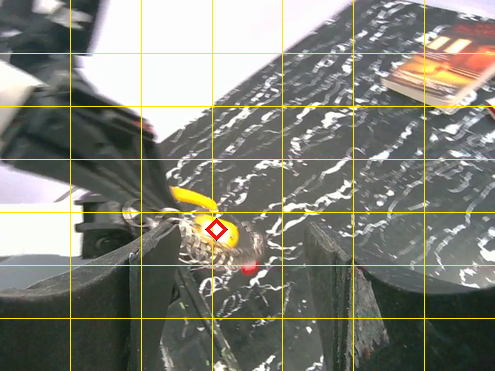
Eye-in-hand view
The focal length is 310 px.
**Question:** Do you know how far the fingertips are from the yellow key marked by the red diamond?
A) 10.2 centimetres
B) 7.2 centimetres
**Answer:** A) 10.2 centimetres

